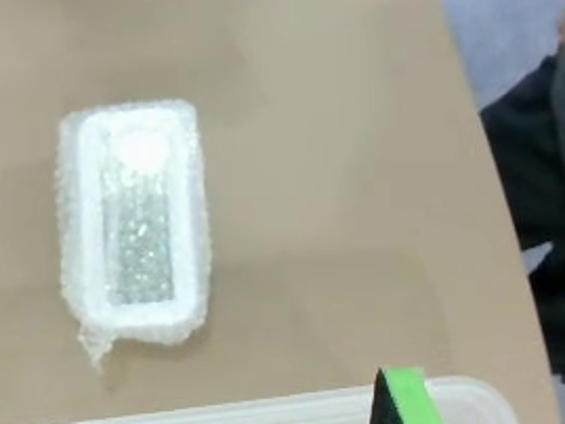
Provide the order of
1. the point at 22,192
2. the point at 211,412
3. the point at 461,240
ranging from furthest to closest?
the point at 461,240 → the point at 22,192 → the point at 211,412

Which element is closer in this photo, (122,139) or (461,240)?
(122,139)

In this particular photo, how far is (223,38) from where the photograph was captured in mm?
588

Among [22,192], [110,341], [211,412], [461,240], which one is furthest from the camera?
[461,240]

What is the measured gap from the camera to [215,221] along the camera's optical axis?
0.53 m

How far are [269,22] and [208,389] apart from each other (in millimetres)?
293

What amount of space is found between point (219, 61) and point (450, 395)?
30.9 cm

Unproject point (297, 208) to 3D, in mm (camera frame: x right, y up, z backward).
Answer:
(11, 2, -545)

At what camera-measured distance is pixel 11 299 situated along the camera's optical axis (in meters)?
0.48

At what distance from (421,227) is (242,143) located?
0.474 feet

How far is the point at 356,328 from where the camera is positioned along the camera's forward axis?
1.707ft

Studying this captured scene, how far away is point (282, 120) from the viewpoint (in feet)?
1.87

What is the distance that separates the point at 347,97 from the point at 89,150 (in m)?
0.22

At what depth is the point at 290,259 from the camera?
53.1 cm

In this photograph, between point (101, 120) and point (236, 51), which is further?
point (236, 51)

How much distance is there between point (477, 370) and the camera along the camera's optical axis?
1.722ft

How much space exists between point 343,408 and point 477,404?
0.07 meters

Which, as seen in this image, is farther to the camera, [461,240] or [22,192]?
[461,240]

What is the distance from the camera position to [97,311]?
44.1 cm

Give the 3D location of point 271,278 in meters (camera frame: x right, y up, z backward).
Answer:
(-0.007, -0.045, -0.523)

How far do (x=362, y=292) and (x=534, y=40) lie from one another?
1.53 meters

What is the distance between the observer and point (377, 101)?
1.937ft

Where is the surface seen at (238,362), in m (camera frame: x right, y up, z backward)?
(-0.027, -0.099, -0.498)
